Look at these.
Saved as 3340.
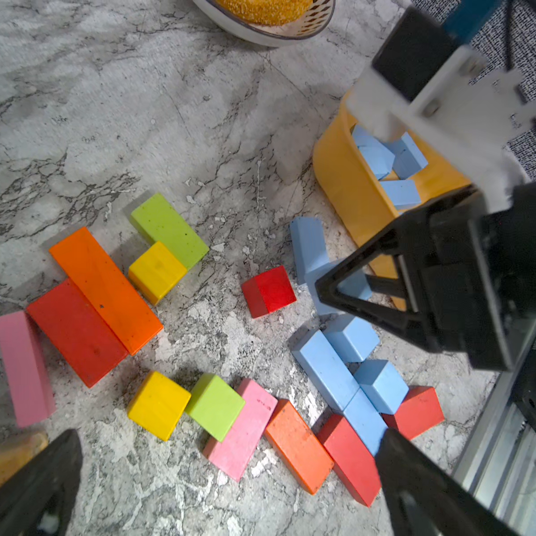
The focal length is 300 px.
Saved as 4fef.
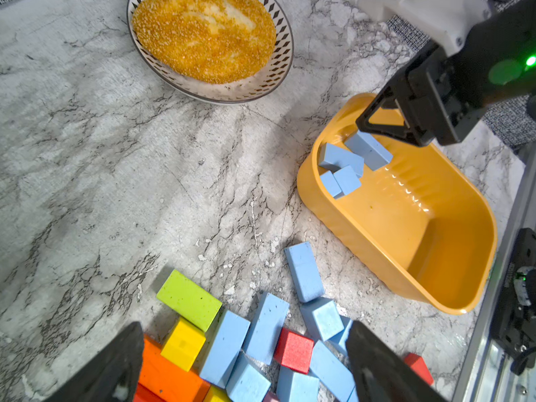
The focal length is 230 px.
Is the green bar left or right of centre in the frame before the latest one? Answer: left
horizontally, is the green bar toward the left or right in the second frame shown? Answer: left
